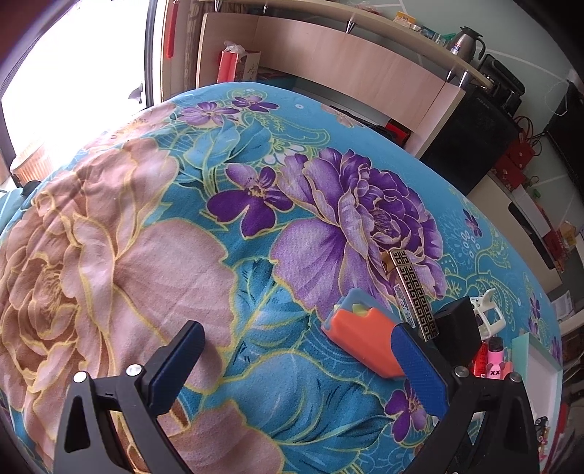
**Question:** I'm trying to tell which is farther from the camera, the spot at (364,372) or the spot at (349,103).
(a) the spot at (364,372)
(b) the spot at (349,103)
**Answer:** (b) the spot at (349,103)

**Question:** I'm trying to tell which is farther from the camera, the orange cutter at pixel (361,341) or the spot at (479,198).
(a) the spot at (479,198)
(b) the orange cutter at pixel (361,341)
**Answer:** (a) the spot at (479,198)

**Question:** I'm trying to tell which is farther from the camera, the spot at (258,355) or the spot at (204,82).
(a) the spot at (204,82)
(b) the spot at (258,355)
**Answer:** (a) the spot at (204,82)

